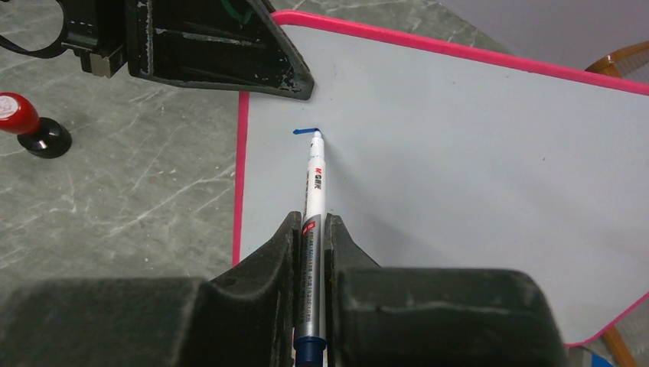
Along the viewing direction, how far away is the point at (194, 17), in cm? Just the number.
15
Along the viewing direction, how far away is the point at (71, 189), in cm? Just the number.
35
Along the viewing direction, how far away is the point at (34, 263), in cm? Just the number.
33
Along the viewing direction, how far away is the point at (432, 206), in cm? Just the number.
26
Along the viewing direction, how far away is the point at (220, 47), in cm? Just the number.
16
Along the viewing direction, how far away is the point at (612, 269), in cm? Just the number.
32
